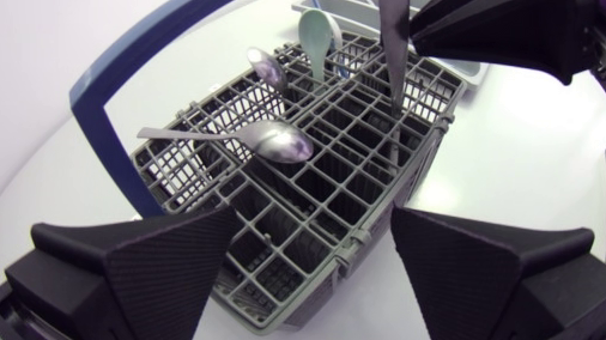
<question>The pale green spoon at x=314, y=36 to the spot at pixel x=461, y=212, how far? Round it. Use a full sentence.</question>
<answer>Measured point to point, the pale green spoon at x=314, y=36 and the spot at pixel x=461, y=212 are 22 centimetres apart.</answer>
<question>Of the pale green spoon at x=314, y=36 and the metal spoon at x=266, y=140, which one is farther from the camera? Use a full sentence.</question>
<answer>Of the metal spoon at x=266, y=140 and the pale green spoon at x=314, y=36, the camera is farther from the pale green spoon.</answer>
<question>Please compute the straight-line distance between the metal spoon at x=266, y=140 and the spot at pixel x=191, y=92. Round it. Use a full sentence.</question>
<answer>The spot at pixel x=191, y=92 lies at a distance from the metal spoon at x=266, y=140 of about 32 centimetres.</answer>
<question>Along the viewing direction, how far away is the spot at pixel x=441, y=328? Round it. Tell me briefly.</question>
<answer>The depth of the spot at pixel x=441, y=328 is 6 centimetres.</answer>
